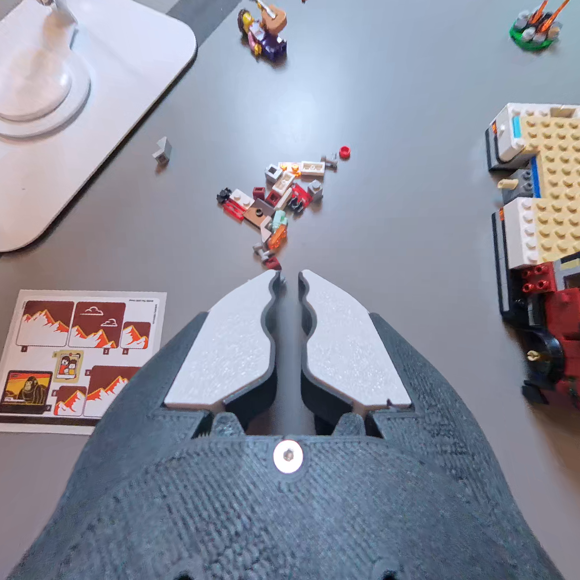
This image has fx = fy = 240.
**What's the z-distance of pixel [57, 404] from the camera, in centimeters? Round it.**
14 cm

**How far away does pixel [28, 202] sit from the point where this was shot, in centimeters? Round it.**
17 cm

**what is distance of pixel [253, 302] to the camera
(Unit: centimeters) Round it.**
10 cm

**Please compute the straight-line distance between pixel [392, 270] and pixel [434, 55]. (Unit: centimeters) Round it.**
18 cm

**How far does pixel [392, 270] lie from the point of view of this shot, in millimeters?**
154 mm

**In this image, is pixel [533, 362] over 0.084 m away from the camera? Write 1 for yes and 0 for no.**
1

